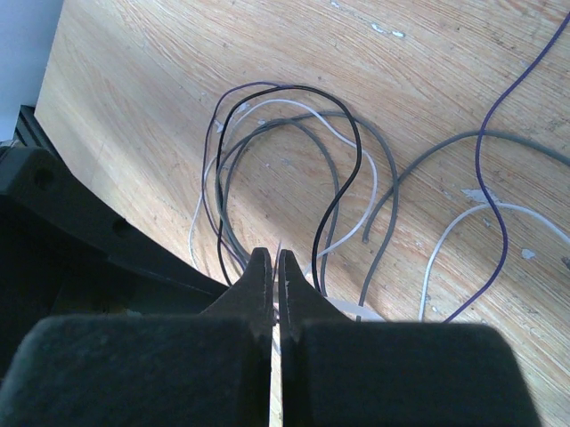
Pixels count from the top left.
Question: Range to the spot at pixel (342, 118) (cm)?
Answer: About 22.5cm.

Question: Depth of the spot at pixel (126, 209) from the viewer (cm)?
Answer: About 37.9cm.

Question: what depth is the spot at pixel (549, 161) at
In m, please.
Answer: About 0.162m.

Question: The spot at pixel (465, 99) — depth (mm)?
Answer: About 183mm.

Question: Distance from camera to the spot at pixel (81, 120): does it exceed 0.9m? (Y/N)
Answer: N.

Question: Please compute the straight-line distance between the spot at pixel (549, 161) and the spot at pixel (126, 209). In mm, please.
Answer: About 369mm.

